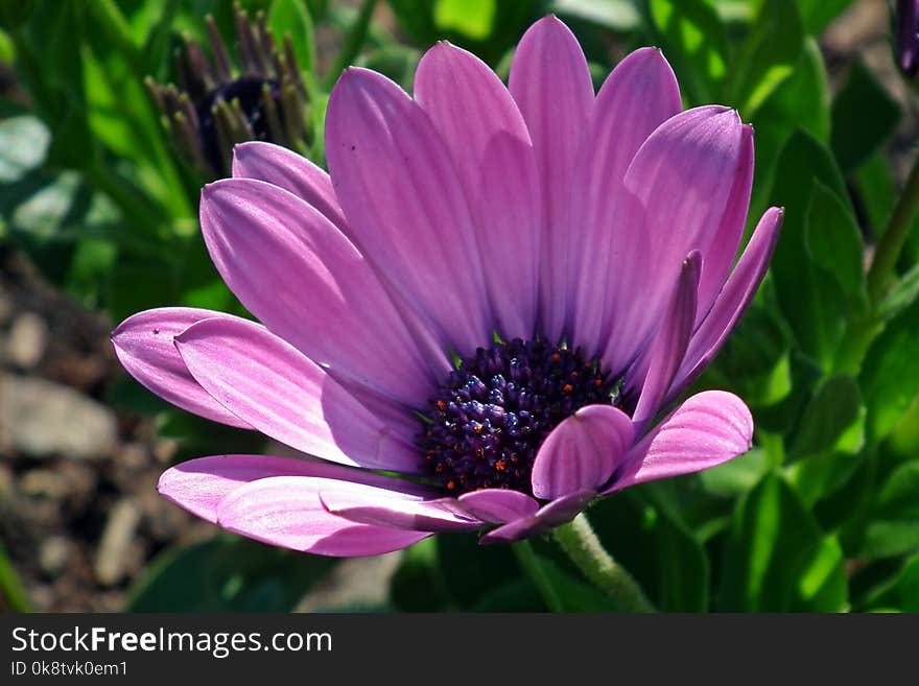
### Planning a pinch grasp on the flower center at (505, 412): how wide is it?
~1.8 centimeters

### Any idea how wide the green leaf at (792, 256) is?
~0.8 centimeters

### What's farther from the viewpoint: the plant stem at (601, 565) or the green leaf at (792, 256)?
the green leaf

### how far away is the flower center at (505, 412) from the camera in this shot
~16.9 centimeters

